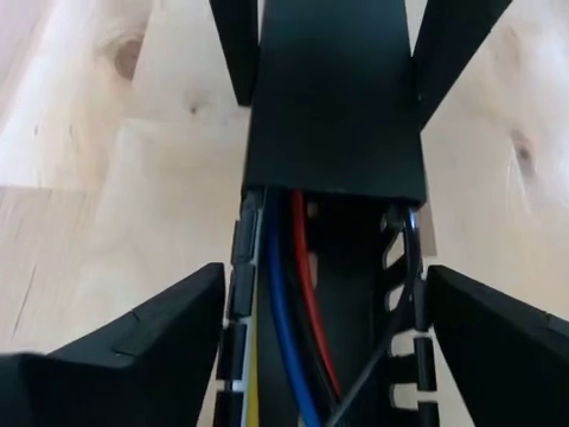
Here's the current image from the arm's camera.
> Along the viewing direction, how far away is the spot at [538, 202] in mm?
165
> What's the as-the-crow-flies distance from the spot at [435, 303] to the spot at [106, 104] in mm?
149
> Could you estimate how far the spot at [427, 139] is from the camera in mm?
174
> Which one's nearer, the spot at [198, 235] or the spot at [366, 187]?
spot at [366, 187]
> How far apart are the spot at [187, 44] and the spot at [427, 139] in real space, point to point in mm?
121
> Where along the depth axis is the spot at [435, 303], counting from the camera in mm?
99
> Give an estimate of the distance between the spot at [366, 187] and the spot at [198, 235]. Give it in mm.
71
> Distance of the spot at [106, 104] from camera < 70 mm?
Nope
